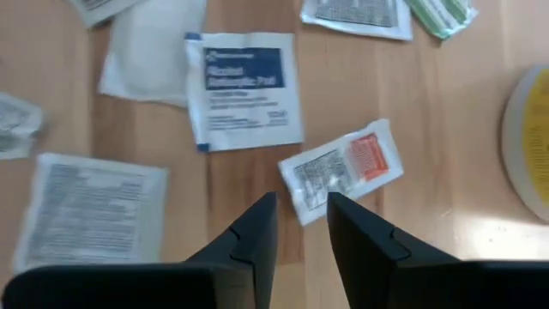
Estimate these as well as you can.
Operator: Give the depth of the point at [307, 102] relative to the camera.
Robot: about 0.134 metres
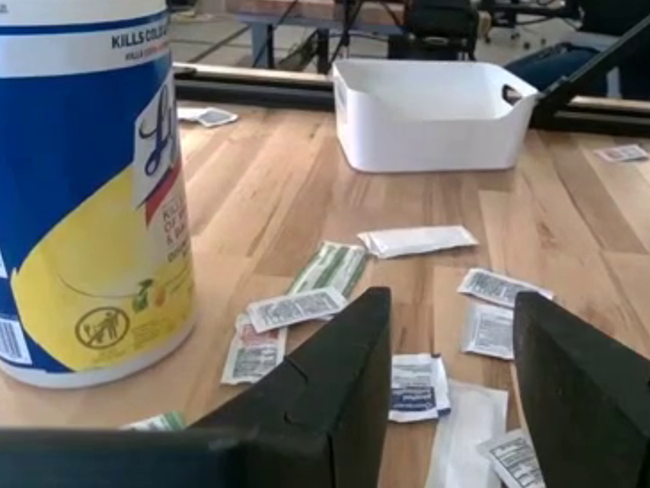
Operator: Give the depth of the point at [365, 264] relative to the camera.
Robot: about 0.426 metres
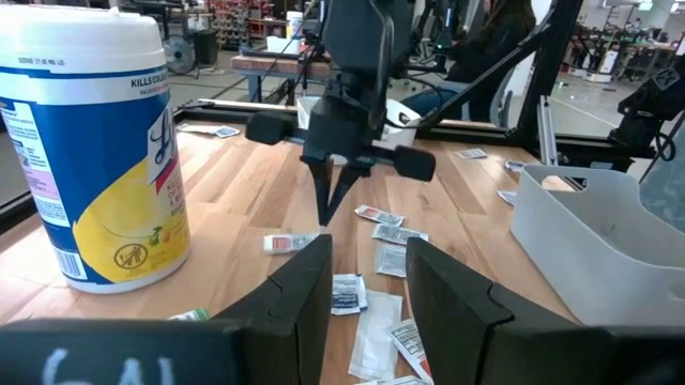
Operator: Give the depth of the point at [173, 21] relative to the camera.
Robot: about 4.068 metres
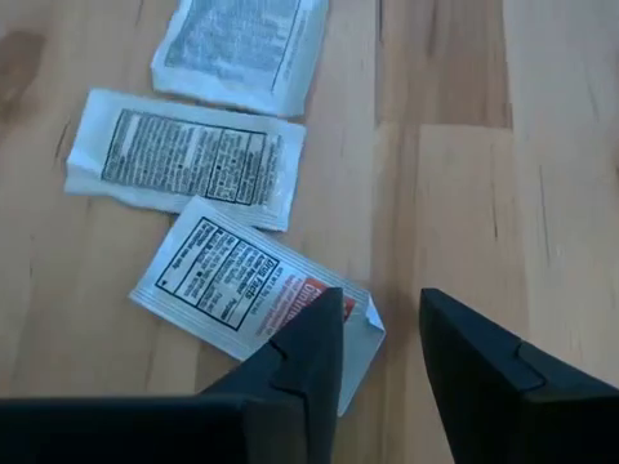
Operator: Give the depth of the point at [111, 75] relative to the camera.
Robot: about 0.121 metres
